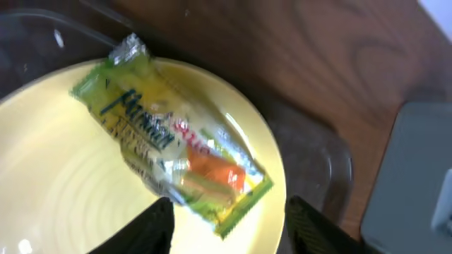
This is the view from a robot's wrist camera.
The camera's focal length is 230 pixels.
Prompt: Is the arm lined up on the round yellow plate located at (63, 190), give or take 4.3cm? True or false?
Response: False.

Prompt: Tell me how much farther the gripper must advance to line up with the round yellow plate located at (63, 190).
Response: 28mm.

